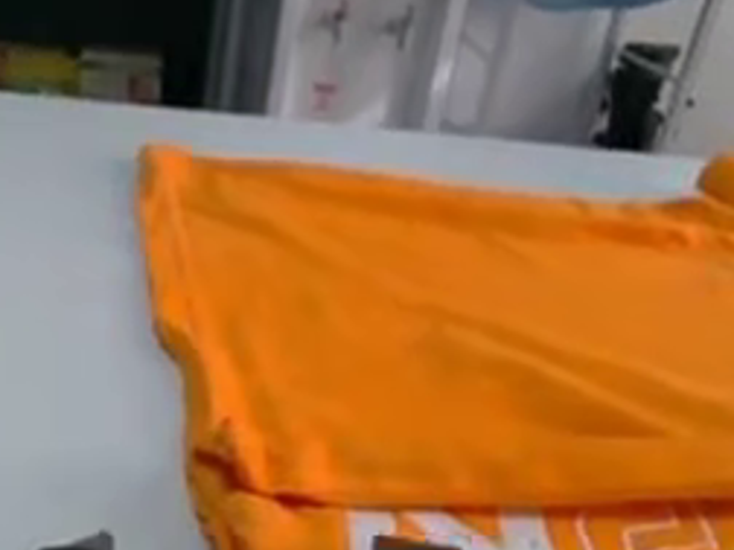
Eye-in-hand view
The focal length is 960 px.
Checking: how far is the shirt @ (572, 341) from my camera right now? Report lengths in mm. Format: JSON

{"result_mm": 388}

I'd like to know how much farther the spot at (77, 59) is than the spot at (62, 426) from where the camera is. Report lengths in mm. Format: JSON

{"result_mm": 1418}

Is distance camera to the spot at (377, 501) smaller than 100 mm? Format: JSON

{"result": false}

Need depth of the spot at (263, 525) from the camera. Report lengths in mm. Format: JSON

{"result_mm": 245}

The shirt @ (572, 341) and the spot at (391, 385): distance? Report lengths in mm. Format: JSON

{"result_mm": 86}

